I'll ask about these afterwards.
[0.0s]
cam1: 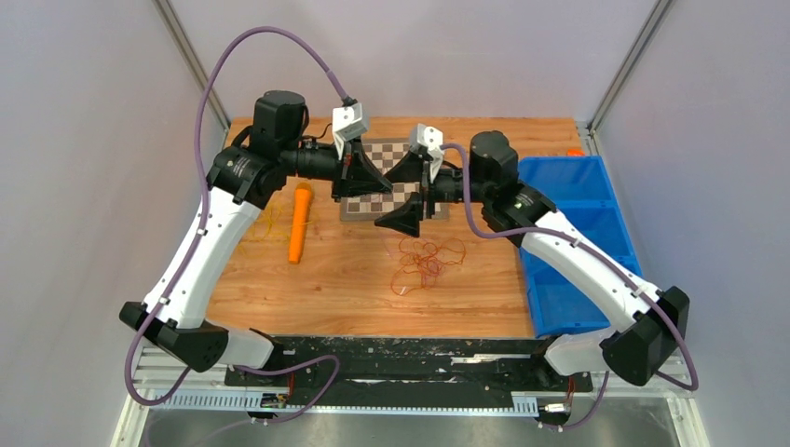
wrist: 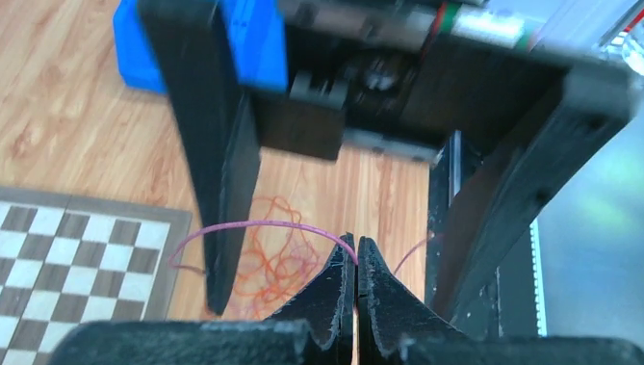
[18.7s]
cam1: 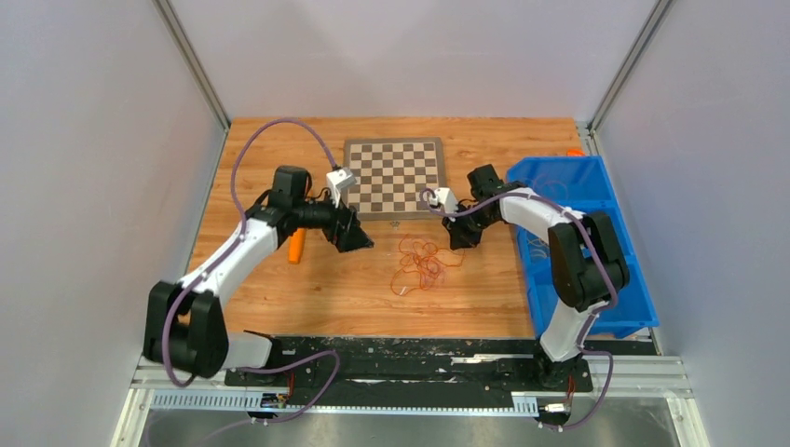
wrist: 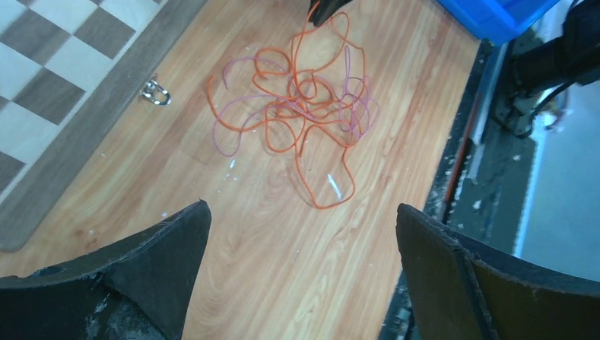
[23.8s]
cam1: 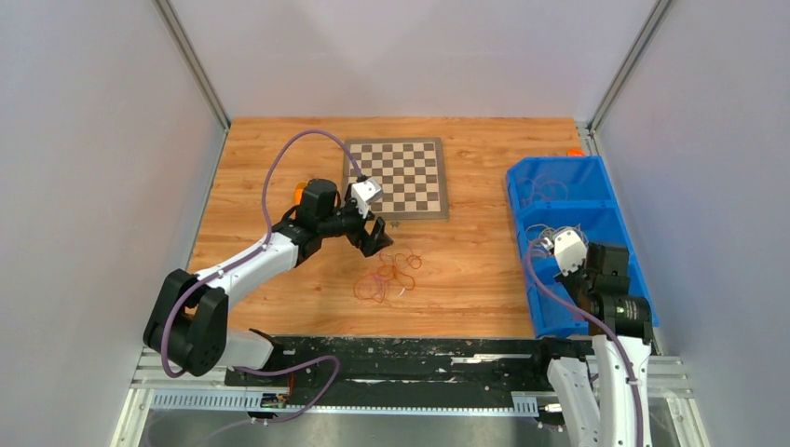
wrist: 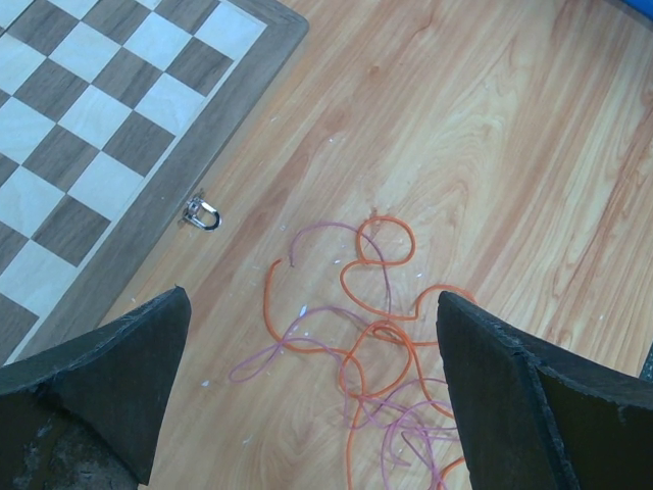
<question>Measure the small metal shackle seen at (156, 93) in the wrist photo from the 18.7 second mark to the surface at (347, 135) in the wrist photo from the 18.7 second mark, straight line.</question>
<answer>7.4 inches</answer>
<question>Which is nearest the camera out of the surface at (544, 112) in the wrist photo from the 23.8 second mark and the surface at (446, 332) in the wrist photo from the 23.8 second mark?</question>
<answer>the surface at (446, 332) in the wrist photo from the 23.8 second mark</answer>
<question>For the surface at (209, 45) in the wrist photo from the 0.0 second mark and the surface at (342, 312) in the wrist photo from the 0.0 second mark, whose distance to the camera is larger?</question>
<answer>the surface at (209, 45) in the wrist photo from the 0.0 second mark</answer>
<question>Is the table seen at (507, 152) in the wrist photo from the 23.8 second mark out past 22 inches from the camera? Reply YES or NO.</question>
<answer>NO</answer>
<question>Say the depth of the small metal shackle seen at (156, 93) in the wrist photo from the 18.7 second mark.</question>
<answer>10.9 inches</answer>
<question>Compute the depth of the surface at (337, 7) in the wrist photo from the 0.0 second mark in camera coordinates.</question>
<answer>4.9 inches</answer>
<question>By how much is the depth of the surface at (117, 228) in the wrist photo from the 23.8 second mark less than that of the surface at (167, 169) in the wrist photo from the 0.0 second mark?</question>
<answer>13.5 inches</answer>
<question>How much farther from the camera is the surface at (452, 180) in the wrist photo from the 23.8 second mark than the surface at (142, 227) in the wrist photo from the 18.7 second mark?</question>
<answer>1.9 inches</answer>
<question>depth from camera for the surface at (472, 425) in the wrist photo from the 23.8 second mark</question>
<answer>4.6 inches</answer>
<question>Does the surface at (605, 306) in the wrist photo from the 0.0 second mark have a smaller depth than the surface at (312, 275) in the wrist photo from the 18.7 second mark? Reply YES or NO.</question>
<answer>NO</answer>
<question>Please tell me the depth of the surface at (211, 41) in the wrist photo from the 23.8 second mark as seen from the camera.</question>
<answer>10.7 inches</answer>
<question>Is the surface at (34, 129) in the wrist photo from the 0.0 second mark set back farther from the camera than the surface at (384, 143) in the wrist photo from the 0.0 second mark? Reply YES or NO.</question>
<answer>YES</answer>
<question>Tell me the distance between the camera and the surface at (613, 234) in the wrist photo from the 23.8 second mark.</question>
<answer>12.4 inches</answer>
